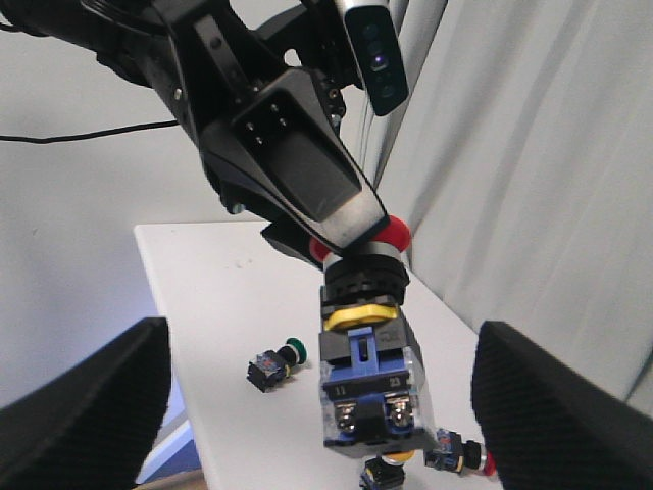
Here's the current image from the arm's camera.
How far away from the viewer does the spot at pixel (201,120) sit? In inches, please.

around 7.8 in

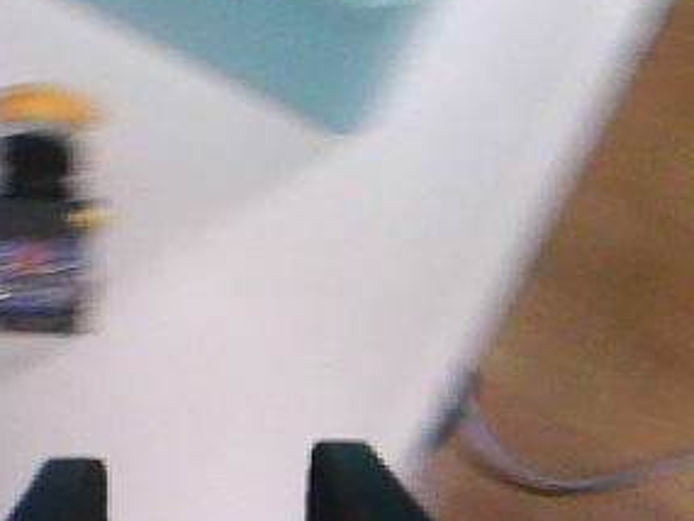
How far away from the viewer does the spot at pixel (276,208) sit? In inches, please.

around 16.3 in

